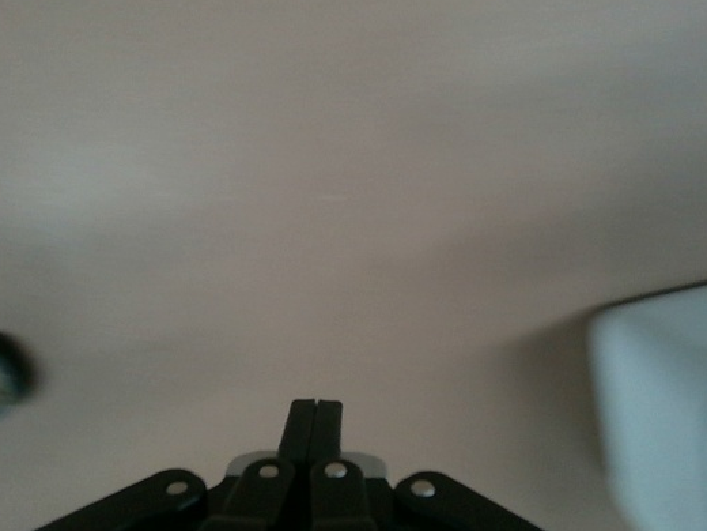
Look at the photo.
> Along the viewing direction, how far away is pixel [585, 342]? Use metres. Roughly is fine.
0.32m
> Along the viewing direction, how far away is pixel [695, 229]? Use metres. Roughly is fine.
0.31m
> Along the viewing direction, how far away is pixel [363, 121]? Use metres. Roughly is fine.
0.29m
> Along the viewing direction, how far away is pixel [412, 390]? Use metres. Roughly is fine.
0.33m
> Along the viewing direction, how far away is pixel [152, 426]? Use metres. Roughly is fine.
0.34m
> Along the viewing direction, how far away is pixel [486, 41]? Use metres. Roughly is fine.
0.28m
